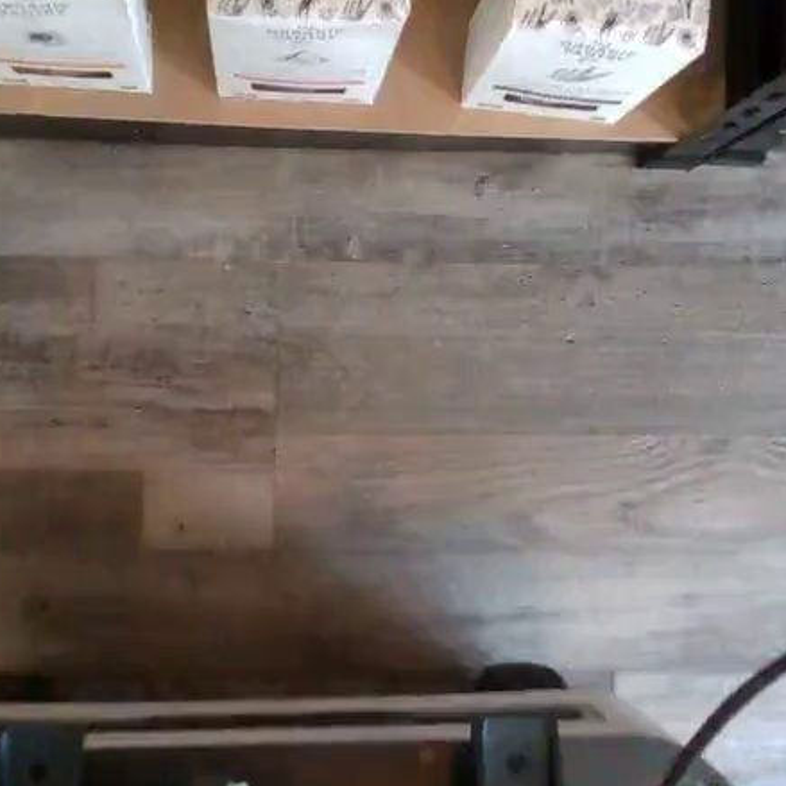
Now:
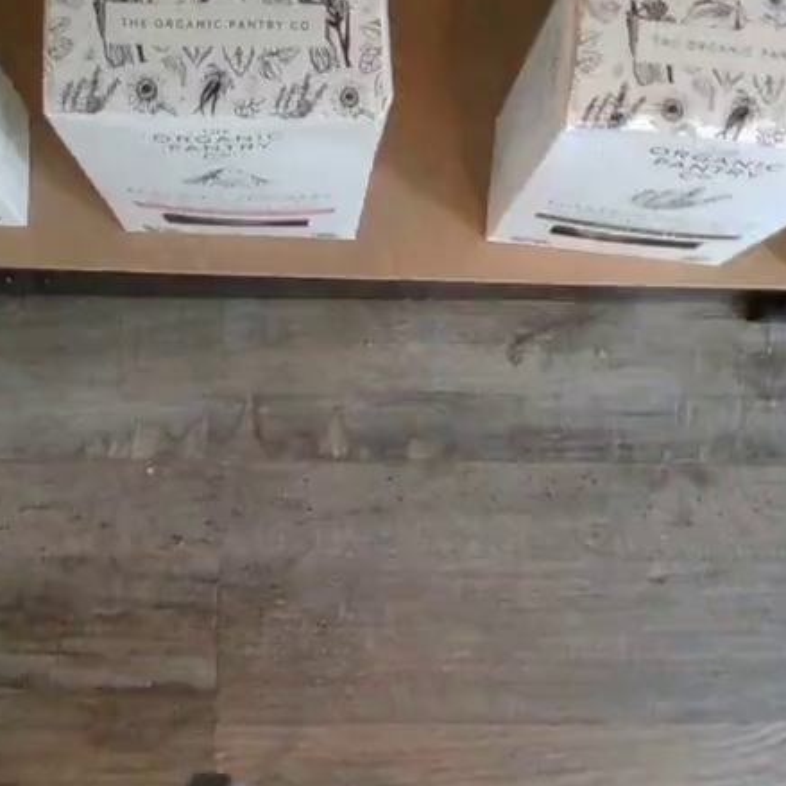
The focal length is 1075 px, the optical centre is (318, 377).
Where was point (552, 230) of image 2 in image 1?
[504, 97]
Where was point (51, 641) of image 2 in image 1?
[163, 380]
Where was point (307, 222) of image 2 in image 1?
[344, 91]
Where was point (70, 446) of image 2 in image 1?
[172, 250]
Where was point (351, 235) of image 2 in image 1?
[370, 101]
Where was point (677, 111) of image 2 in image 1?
[575, 20]
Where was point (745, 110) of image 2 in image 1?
[613, 19]
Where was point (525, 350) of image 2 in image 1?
[485, 186]
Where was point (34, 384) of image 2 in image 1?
[147, 206]
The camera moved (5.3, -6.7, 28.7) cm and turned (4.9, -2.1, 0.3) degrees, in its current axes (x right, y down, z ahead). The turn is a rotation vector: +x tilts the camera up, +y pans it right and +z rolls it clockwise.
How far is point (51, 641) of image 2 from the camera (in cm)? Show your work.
Match in image 1: (163, 380)
Lens distortion: small
Without the rotation = (163, 380) rotated by (-4.9, 2.1, -0.3) degrees = (203, 473)
Shift in y = 473 - 641 = -168 px
Pixels from centre = 473 - 377 = 96 px
Depth = (focal length * move down - pixels from centre * move ahead) / shift = (1075 * (-6.7) - 96 * 28.7) / (-168) = (-7202.5 - 2755.2) / (-168) = -9957.7 / (-168) = 59.3 cm
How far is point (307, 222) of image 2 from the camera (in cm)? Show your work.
Match in image 1: (344, 91)
Lens distortion: small
Without the rotation = (344, 91) rotated by (-4.9, 2.1, -0.3) degrees = (381, 187)
Shift in x = 381 - 307 = 74 px
Pixels from centre = 381 - 318 = 63 px
Depth = (focal length * move right - pixels from centre * move ahead) / shift = (1075 * 5.3 - 63 * 28.7) / 74 = (5697.5 - 1808.1) / 74 = 3889.4 / 74 = 52.6 cm
